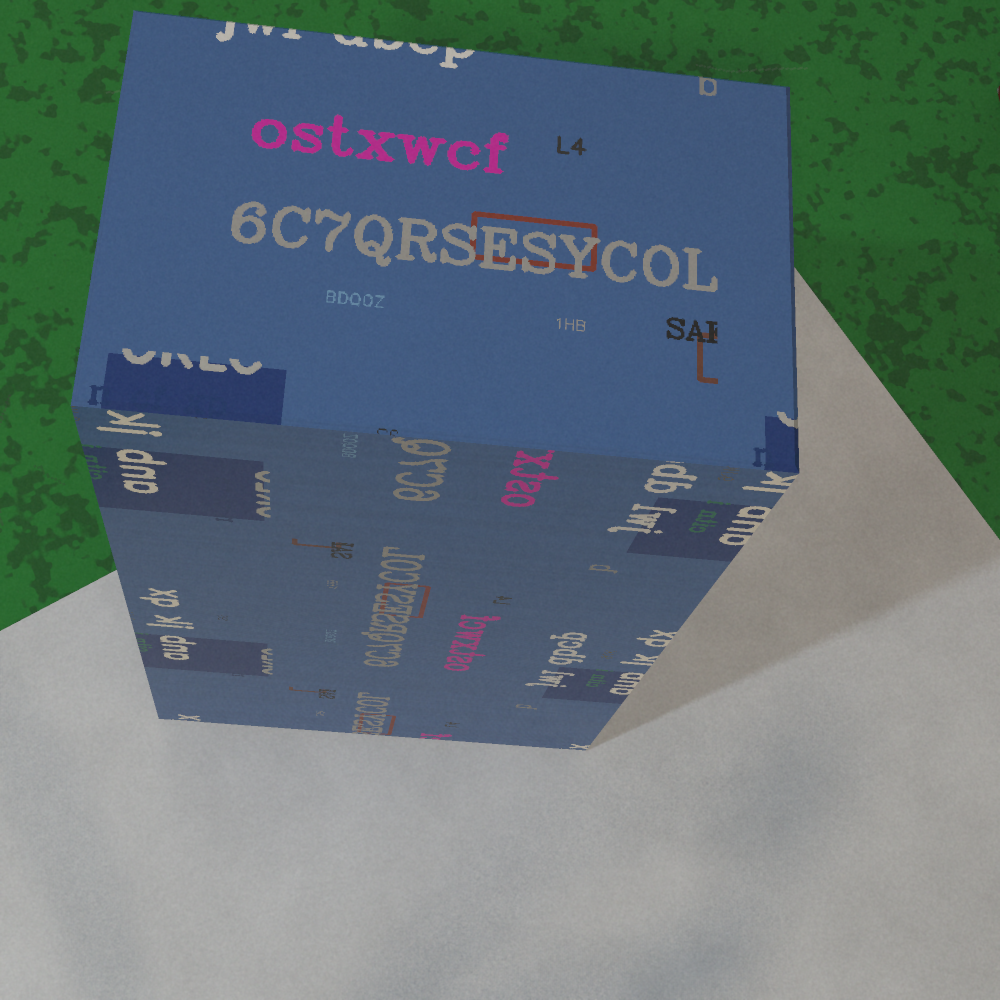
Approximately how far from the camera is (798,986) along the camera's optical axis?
1.146 feet

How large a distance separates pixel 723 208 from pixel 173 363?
78 millimetres

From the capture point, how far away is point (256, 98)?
0.223m

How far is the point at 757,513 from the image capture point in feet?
0.743

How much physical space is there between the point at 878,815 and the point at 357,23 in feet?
0.783

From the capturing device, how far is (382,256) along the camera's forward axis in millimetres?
216

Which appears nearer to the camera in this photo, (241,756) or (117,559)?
(117,559)

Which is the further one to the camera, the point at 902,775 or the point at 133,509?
the point at 902,775

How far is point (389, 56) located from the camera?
0.228 meters

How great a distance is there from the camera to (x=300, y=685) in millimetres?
322

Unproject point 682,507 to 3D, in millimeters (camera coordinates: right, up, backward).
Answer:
(25, -1, -226)

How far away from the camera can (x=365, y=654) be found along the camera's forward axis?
30.0cm

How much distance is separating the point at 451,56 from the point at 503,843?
0.604 ft

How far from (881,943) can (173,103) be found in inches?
9.37

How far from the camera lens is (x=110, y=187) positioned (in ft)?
0.705

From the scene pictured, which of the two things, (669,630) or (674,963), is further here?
(674,963)

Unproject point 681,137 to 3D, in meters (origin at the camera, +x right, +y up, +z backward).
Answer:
(0.025, 0.051, -0.229)
